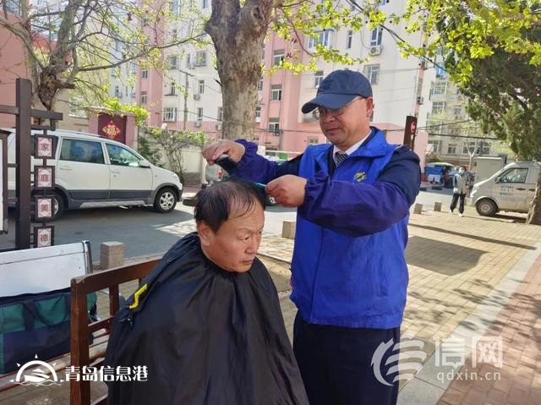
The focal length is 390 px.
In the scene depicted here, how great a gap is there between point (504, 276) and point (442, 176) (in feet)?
83.1

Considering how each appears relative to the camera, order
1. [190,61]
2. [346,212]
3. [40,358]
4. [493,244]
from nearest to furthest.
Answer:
[346,212]
[40,358]
[493,244]
[190,61]

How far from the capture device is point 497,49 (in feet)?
32.9

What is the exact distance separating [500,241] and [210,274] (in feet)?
29.8

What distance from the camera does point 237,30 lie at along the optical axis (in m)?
3.78

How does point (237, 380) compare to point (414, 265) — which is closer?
point (237, 380)

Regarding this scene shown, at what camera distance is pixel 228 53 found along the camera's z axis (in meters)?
3.84

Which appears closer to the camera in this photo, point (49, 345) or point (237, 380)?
point (237, 380)

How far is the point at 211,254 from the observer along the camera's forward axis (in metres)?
1.40

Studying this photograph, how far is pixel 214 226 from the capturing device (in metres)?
1.34

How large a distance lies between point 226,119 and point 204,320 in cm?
296

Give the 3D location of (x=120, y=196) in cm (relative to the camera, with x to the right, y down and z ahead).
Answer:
(-328, -13, 851)

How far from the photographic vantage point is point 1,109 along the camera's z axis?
9.43ft

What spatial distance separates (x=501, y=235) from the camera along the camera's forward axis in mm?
9516

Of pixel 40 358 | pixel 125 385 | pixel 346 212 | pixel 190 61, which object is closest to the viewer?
pixel 346 212

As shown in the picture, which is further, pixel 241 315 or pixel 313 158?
pixel 313 158

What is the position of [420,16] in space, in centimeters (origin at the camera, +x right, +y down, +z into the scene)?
(250, -309, 647)

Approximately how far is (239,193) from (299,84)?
24742 millimetres

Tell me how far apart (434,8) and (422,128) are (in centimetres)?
1986

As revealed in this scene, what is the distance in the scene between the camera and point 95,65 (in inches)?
341

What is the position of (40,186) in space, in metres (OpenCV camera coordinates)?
(-2.08, -0.15, 3.53)

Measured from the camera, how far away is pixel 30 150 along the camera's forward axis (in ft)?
9.98

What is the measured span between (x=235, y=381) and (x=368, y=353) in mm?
551
